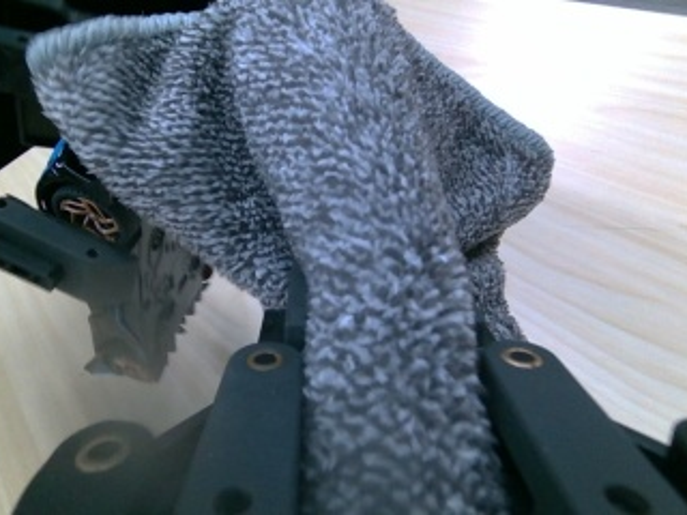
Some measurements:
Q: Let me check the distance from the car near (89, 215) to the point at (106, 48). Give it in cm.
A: 5.4 cm.
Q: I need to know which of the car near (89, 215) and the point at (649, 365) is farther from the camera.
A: The point at (649, 365).
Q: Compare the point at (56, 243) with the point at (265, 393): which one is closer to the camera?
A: The point at (265, 393).
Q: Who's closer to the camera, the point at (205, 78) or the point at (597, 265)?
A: The point at (205, 78).
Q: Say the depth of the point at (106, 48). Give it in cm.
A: 8.9 cm.
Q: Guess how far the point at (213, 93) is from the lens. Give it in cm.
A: 9.1 cm.
